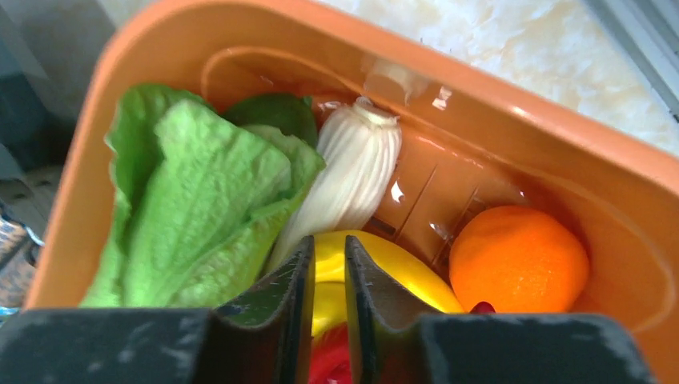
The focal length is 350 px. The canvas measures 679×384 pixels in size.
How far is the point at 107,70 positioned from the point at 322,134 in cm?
11.8

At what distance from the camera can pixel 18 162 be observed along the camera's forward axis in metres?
0.165

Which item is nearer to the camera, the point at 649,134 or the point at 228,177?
the point at 228,177

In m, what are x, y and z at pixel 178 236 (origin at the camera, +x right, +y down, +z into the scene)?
(-0.070, 0.018, 0.149)

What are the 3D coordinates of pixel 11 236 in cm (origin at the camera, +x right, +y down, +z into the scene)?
(-31.8, 4.1, 33.2)

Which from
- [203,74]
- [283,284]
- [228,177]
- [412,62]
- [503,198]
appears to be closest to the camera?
[283,284]

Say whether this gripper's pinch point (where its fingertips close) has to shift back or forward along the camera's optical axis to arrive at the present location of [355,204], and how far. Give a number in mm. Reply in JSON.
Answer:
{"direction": "forward", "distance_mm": 84}

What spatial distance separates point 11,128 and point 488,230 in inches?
9.92

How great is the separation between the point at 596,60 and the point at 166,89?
0.279 meters

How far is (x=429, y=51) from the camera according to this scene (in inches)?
4.51

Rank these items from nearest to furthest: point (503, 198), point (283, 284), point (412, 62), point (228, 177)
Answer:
point (283, 284)
point (412, 62)
point (228, 177)
point (503, 198)

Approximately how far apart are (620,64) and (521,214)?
0.143m

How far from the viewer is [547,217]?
0.200 metres

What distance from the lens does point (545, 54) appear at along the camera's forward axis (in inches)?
9.84

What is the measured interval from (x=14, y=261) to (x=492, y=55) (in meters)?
0.460

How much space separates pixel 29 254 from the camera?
320mm

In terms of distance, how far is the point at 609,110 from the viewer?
24.3cm

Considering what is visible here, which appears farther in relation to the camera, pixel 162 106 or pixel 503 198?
pixel 503 198

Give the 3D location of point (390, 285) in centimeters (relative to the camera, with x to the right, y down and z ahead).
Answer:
(1.3, 2.4, 9.2)

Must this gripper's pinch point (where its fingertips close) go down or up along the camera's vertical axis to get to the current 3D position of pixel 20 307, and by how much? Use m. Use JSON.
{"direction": "down", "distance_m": 0.093}

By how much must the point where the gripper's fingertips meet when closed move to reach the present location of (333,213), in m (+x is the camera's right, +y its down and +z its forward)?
(0.000, -0.008, 0.080)

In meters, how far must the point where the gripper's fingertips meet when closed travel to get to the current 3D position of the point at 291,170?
0.042

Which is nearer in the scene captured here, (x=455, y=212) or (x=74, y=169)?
(x=74, y=169)

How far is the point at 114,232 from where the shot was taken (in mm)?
152

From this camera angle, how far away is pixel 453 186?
0.257m

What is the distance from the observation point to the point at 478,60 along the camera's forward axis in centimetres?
26.1

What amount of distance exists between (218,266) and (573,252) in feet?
0.608
